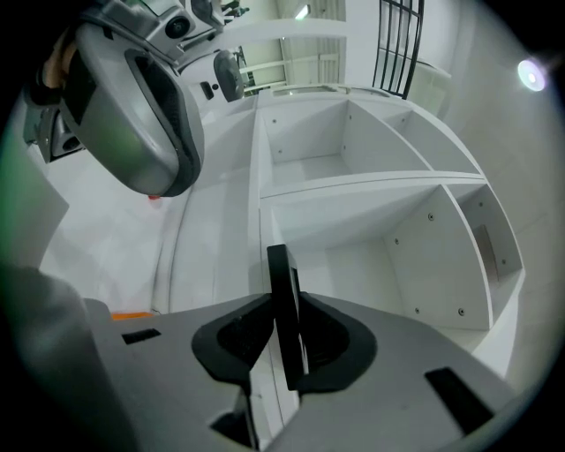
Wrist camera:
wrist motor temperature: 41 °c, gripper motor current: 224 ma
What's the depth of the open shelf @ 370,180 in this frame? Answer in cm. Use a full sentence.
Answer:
The range from the camera to the open shelf @ 370,180 is 16.4 centimetres.
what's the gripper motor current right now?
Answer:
224 ma
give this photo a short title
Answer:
robot gripper facing empty white shelves
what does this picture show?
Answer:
a wrist camera view of a grey and black gripper in front of a white shelving unit with empty compartments, with some grey robotic hardware at the upper left.
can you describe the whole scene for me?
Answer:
a fisheye view looks past a gripper with black fingertips toward a white shelf unit with several open, mostly empty compartments. a rounded grey and black piece of robotic equipment hangs at the upper left. the room around it is bright and white, with a round light at the upper right and dark bars near the top.
